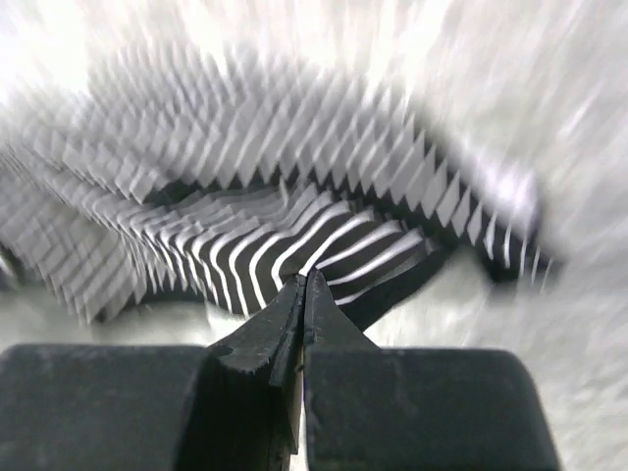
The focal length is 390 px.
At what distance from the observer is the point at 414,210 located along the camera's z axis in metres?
0.246

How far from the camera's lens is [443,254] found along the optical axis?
242mm

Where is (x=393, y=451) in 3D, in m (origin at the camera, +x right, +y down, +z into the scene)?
(0.005, 0.016, 0.029)

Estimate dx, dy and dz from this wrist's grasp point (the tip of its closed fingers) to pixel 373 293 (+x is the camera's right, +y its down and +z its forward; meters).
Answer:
(0.035, 0.016, 0.074)

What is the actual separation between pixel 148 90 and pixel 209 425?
302 mm

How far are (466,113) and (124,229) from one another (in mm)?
259

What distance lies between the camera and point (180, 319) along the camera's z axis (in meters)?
0.301

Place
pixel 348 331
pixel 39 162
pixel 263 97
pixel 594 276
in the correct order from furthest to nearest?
pixel 39 162, pixel 263 97, pixel 594 276, pixel 348 331

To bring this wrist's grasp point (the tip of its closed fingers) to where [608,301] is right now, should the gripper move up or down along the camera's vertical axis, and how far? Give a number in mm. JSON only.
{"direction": "down", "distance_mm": 21}

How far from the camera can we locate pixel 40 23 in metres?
0.304

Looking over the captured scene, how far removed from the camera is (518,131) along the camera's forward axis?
22.9cm

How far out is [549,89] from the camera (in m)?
0.223

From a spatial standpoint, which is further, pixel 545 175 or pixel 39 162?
pixel 39 162

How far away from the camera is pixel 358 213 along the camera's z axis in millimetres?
244

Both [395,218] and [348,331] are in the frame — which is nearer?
[348,331]

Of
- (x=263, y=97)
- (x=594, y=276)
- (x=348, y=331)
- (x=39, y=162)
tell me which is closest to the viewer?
(x=348, y=331)

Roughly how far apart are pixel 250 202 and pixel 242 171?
2.5cm

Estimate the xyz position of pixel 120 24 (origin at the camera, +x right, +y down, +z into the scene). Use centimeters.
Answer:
(-15.2, -15.8, 28.7)

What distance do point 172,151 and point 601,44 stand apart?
0.929 ft

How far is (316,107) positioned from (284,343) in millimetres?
205

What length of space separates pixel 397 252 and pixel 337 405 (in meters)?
0.203

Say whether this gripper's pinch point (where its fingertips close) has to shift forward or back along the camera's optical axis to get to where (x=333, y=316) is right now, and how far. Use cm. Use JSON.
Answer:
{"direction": "back", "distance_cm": 5.2}

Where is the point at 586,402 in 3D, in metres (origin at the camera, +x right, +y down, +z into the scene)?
(0.159, 0.102, 0.229)

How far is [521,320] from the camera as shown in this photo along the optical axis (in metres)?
0.235

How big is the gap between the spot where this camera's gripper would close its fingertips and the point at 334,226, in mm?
94

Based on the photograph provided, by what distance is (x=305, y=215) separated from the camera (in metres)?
0.249

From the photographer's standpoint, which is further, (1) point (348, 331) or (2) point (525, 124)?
(2) point (525, 124)
